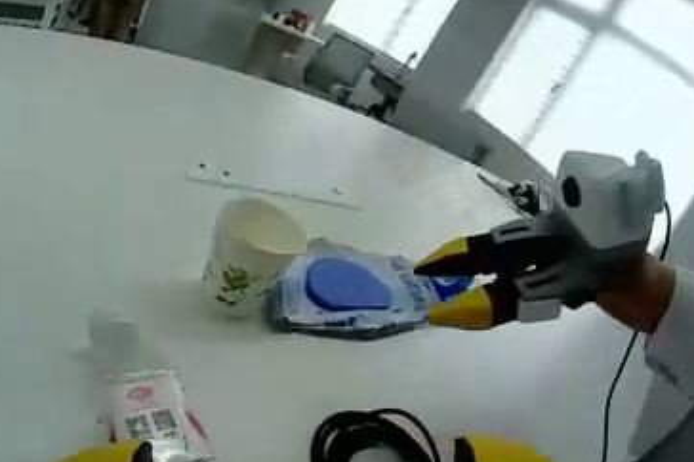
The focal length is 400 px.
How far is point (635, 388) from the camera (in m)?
0.706
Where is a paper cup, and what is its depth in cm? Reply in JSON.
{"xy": [246, 252], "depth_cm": 28.5}
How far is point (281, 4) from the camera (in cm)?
477.9
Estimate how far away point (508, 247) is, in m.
0.285
